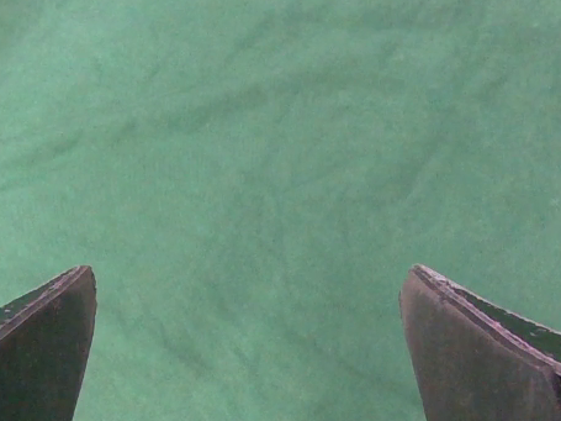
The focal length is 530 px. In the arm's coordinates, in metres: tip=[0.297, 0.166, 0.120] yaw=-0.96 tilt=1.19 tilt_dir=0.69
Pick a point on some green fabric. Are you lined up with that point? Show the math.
Green fabric: pixel (245, 111)
Spot straight below the gripper: (292, 315)
Error right in the image ≈ -0.023 m
Error up in the image ≈ 0.107 m
Image right, in the arm's axes = (cos(yaw), sin(yaw)) = (cos(-0.96), sin(-0.96)) = (0.574, -0.819)
Image up, in the arm's axes = (-sin(yaw), cos(yaw)) = (0.819, 0.574)
Move = error right * image right + error up * image up = -0.023 * (0.574, -0.819) + 0.107 * (0.819, 0.574) = (0.074, 0.080) m
New position = tip + move = (0.297, 0.166) + (0.074, 0.080) = (0.371, 0.246) m
Length of the move = sqrt(0.074^2 + 0.080^2) = 0.109 m
Lined up (within 0.02 m)? 0.109 >= 0.02, so no
